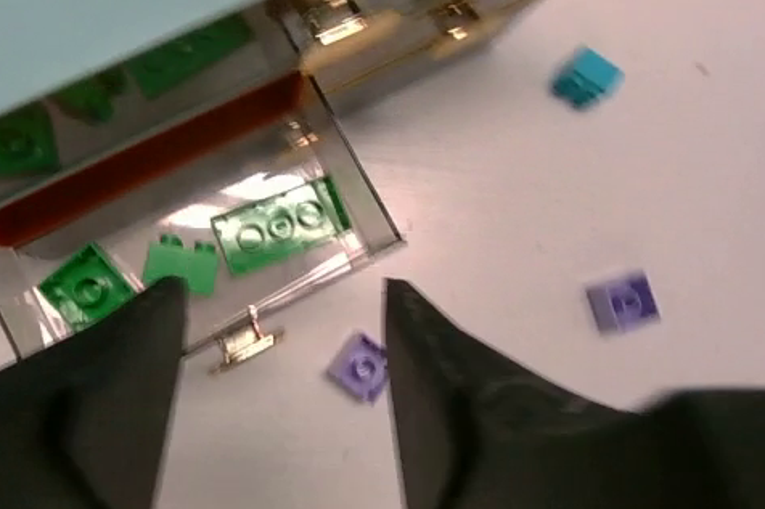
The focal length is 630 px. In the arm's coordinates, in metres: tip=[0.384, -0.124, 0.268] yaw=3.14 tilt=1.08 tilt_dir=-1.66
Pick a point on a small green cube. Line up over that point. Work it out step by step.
Small green cube: pixel (85, 288)
Where the gripper would land: (248, 314)
Error right in the image ≈ -0.073 m
Error up in the image ≈ 0.013 m
Image right, in the arm's axes = (cos(yaw), sin(yaw)) = (cos(3.14), sin(3.14)) = (-1.000, 0.002)
Image up, in the arm's axes = (-sin(yaw), cos(yaw)) = (-0.002, -1.000)
Move = error right × image right + error up × image up = -0.073 × (-1.000, 0.002) + 0.013 × (-0.002, -1.000) = (0.073, -0.013) m
New position = tip + move = (0.384, -0.124) + (0.073, -0.013) = (0.457, -0.137) m
Distance to move = √(0.073² + (-0.013)²) = 0.074 m
Lined up to begin with (within 0.02 m)? 0.074 ≥ 0.02, so no
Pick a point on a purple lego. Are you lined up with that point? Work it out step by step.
Purple lego: pixel (622, 302)
Where the gripper would land: (248, 314)
Error right in the image ≈ 0.248 m
Error up in the image ≈ 0.012 m
Image right, in the arm's axes = (cos(yaw), sin(yaw)) = (cos(3.14), sin(3.14)) = (-1.000, 0.002)
Image up, in the arm's axes = (-sin(yaw), cos(yaw)) = (-0.002, -1.000)
Move = error right × image right + error up × image up = 0.248 × (-1.000, 0.002) + 0.012 × (-0.002, -1.000) = (-0.248, -0.012) m
New position = tip + move = (0.384, -0.124) + (-0.248, -0.012) = (0.136, -0.136) m
Distance to move = √((-0.248)² + (-0.012)²) = 0.248 m
Lined up (within 0.02 m)? 0.248 ≥ 0.02, so no
